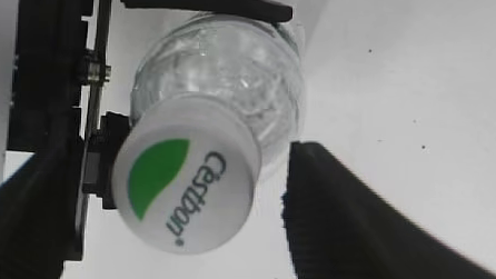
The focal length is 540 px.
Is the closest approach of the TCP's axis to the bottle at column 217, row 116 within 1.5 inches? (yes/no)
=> Yes.
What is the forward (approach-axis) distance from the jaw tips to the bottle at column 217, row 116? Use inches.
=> Looks like 0.4 inches.
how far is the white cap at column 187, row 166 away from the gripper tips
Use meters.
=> I estimate 0.005 meters.
